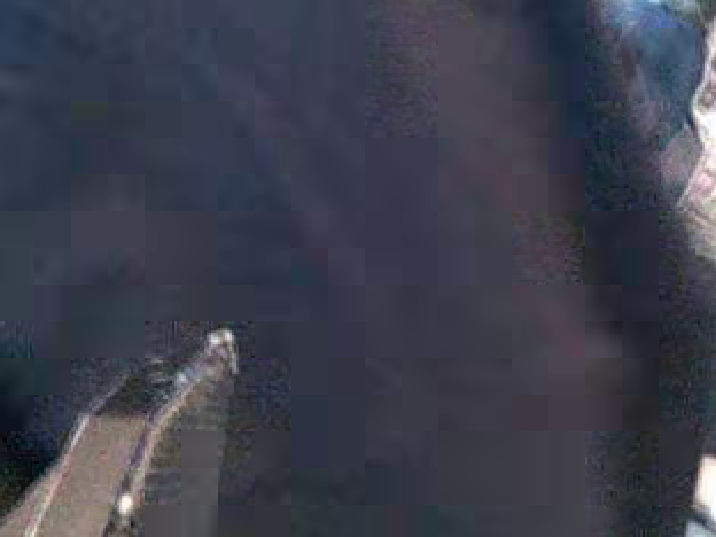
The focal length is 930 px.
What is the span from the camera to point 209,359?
4.12 inches

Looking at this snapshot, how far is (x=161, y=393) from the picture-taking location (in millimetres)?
95

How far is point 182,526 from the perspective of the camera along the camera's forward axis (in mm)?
93

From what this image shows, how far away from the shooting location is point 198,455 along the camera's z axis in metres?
0.099
